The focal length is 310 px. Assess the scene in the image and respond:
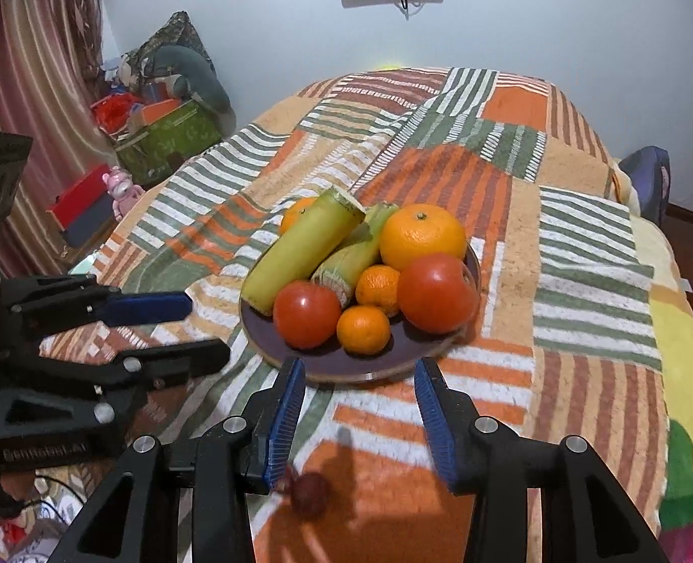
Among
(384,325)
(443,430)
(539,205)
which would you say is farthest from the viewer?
(539,205)

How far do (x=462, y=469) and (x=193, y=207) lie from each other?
0.443 meters

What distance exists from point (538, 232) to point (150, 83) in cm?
174.6

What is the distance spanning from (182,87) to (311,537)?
1730 millimetres

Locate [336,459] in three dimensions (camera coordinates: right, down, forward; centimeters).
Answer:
(-0.6, 10.1, 15.7)

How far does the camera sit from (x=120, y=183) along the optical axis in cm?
76.7

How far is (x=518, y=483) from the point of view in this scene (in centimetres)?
5.2

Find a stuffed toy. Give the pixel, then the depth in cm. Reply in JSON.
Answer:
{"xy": [122, 194], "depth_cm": 78.3}

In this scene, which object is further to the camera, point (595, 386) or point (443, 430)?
point (595, 386)

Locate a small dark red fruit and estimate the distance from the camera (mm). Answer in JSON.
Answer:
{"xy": [309, 494], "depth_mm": 128}

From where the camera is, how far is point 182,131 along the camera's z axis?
126.3cm

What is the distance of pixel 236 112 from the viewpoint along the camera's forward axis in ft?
4.724

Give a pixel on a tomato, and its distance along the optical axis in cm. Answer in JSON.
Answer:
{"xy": [307, 315], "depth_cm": 19.3}

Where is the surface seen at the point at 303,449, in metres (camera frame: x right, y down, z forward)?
(-0.026, 0.098, 0.164)

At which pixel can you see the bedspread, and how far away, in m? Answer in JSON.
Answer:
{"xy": [593, 279], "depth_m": 0.201}

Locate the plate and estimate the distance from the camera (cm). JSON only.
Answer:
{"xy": [406, 347], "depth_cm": 19.6}

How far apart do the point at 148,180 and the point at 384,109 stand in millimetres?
1407

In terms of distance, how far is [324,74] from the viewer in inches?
46.79

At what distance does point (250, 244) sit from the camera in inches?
12.24

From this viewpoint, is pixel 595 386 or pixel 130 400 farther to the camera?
pixel 595 386

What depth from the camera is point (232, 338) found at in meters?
0.236

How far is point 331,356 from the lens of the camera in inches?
8.07
